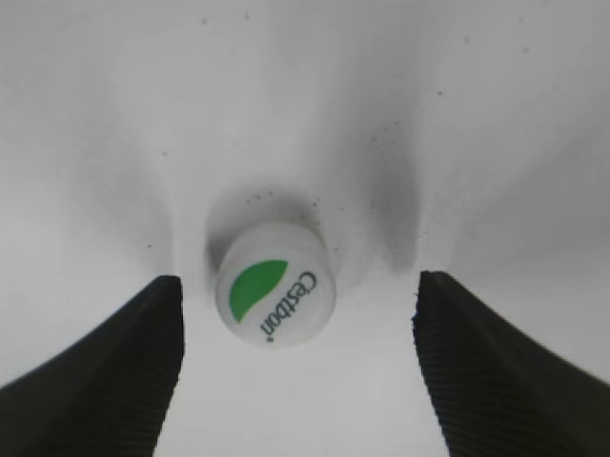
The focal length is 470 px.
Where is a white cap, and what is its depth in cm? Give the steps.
Pixel: (276, 280)
Edges: (275, 223), (275, 347)
Size in the image = 347 - 223 = 124 px
True size ≈ 3.3 cm
Depth = focal length · true size / size in the image = 470 · 3.3 / 124 = 12.5 cm
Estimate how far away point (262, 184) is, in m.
0.116
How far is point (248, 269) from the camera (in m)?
0.113
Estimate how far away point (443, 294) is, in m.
0.103
